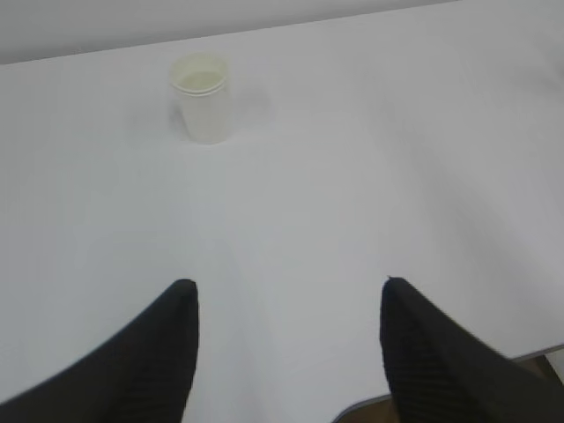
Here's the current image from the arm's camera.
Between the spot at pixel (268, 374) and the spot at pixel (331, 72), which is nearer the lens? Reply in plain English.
The spot at pixel (268, 374) is closer to the camera.

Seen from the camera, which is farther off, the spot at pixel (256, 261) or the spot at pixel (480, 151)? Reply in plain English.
The spot at pixel (480, 151) is deeper.

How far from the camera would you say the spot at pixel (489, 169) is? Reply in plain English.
Depth: 487 millimeters.

